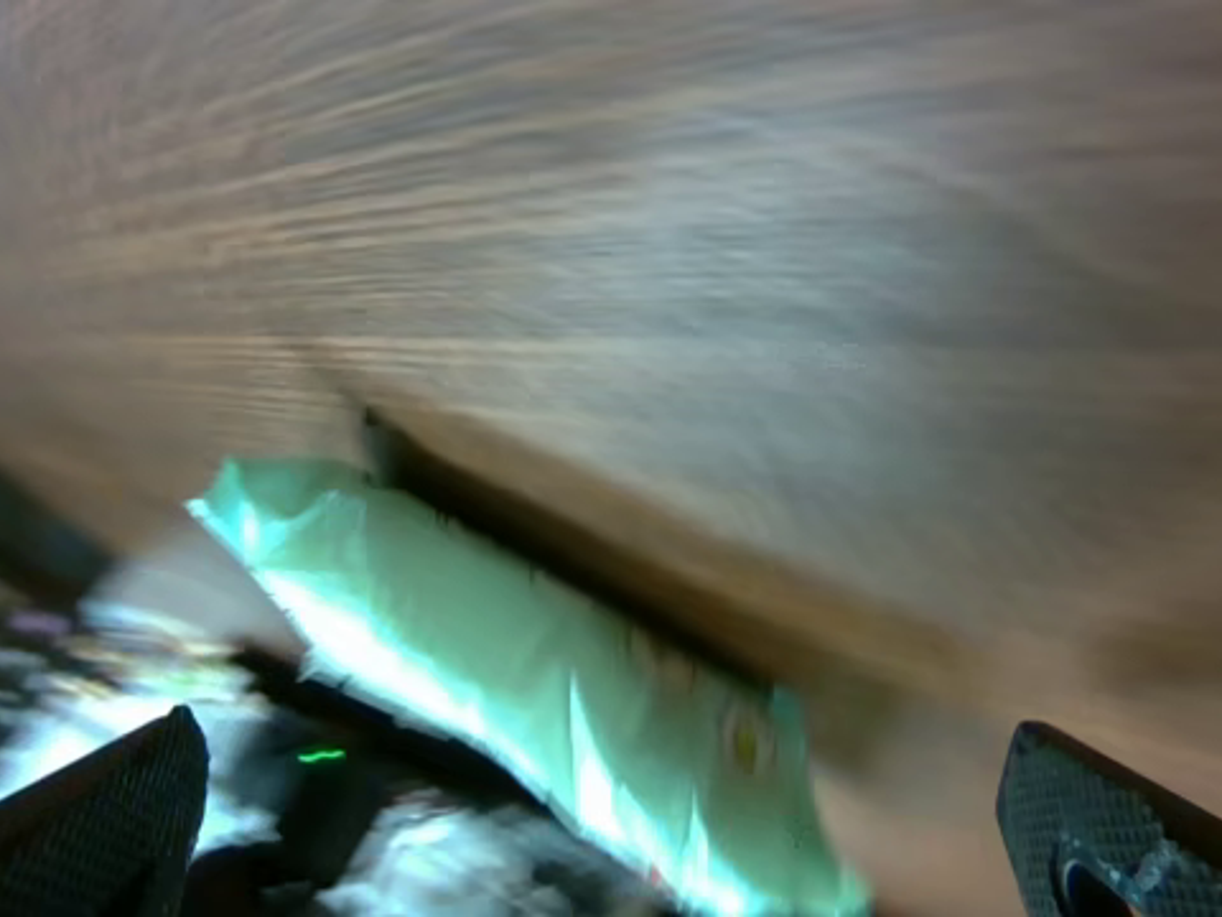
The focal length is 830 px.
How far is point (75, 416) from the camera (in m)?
0.246
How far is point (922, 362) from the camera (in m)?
0.072
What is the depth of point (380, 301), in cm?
10.7
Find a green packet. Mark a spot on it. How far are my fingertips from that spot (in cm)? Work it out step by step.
Where the fingertips would meet: at (601, 759), depth ≈ 9.5 cm
Green packet: at (665, 760), depth ≈ 12.5 cm
Ahead = object depth - fingertip depth = 12.5 - 9.5 = 3.0 cm
Right of the fingertips ≈ 1.0 cm
Down from the fingertips ≈ 1.1 cm
Distance = √(ahead² + right² + down²) = √(3.0² + 1.0² + 1.1²) = 3.3 cm
